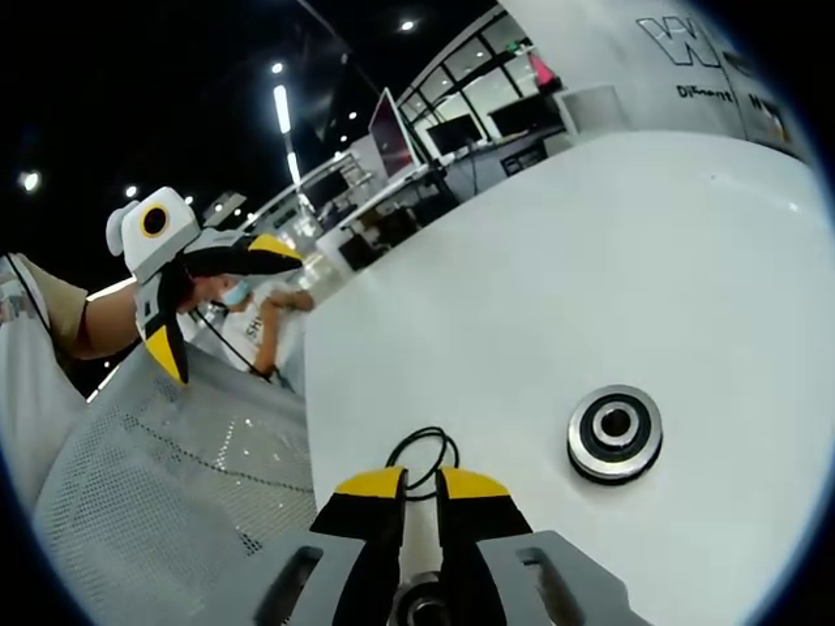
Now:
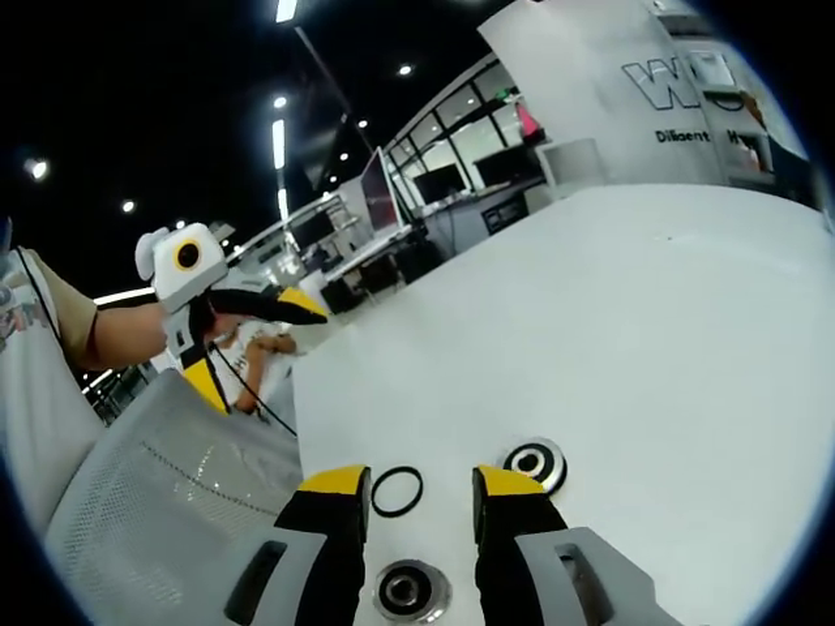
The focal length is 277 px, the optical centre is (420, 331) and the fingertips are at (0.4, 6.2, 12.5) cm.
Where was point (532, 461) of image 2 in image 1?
[622, 419]
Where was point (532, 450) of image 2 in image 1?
[620, 404]
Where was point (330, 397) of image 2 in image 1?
[341, 350]
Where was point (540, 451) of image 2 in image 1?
[632, 406]
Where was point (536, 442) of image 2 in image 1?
[622, 394]
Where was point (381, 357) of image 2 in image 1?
[397, 302]
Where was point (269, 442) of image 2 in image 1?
[272, 407]
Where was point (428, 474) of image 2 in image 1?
[463, 440]
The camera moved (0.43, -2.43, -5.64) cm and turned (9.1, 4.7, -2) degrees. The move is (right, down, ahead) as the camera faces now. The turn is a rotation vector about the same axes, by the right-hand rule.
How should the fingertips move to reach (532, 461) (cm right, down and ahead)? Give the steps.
Same point in image 1: (622, 419)
Lens distortion: too large to triangulate
Estimated depth: about 13.9 cm
Right of the camera: about 6.5 cm
Down from the camera: about 7.5 cm
From the fingertips = (right, down, depth) - fingertips = (6.5, 7.5, 13.9) - (0.4, 6.2, 12.5) = (6.1, 1.3, 1.4) cm
Would the fingertips close on that exact spot? no
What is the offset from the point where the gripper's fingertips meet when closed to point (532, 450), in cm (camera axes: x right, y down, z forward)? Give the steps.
Same point in image 1: (620, 404)
Lens distortion: too large to triangulate
Estimated depth: about 14.5 cm
Right of the camera: about 6.7 cm
Down from the camera: about 7.1 cm
From the fingertips = (right, down, depth) - fingertips = (6.7, 7.1, 14.5) - (0.4, 6.2, 12.5) = (6.3, 0.9, 2.0) cm
Would the fingertips close on that exact spot? no
